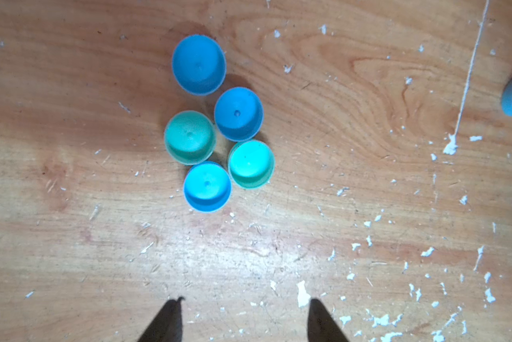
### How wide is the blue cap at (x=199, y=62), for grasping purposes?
27 millimeters

